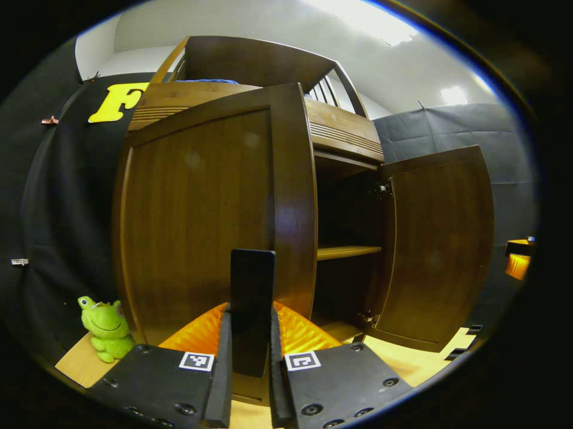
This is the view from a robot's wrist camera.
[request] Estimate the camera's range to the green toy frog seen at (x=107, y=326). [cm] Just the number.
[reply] 20.9
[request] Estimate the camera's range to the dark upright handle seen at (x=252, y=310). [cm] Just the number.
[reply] 10.6
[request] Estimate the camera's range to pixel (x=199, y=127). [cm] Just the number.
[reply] 16.1
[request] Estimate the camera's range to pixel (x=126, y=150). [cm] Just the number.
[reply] 18.8
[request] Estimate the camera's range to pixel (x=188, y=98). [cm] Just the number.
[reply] 25.4
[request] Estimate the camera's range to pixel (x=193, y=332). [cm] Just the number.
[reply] 7.8
